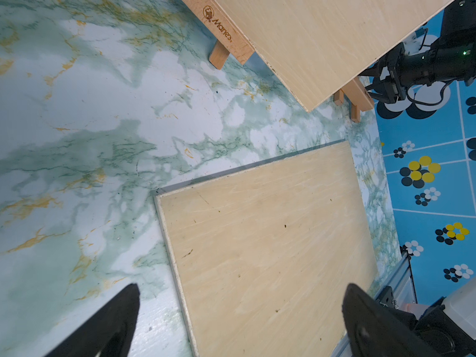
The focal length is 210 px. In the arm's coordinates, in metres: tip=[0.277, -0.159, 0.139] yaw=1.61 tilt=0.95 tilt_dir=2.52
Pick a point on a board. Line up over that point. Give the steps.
Board: pixel (267, 254)
Going straight down, the gripper lands at: (146, 262)
Offset right in the image ≈ 0.153 m
Offset up in the image ≈ -0.003 m
Image right, in the arm's axes = (cos(yaw), sin(yaw)) = (cos(1.61), sin(1.61)) = (-0.039, 0.999)
Image up, in the arm's axes = (-sin(yaw), cos(yaw)) = (-0.999, -0.039)
Move = offset right × image right + offset up × image up = 0.153 × (-0.039, 0.999) + (-0.003) × (-0.999, -0.039) = (-0.003, 0.153) m
Target = tip + move = (0.277, -0.159) + (-0.003, 0.153) = (0.274, -0.006) m
Length of the move = √((-0.003)² + 0.153²) = 0.153 m
Already lined up (within 0.02 m)? 0.153 ≥ 0.02, so no
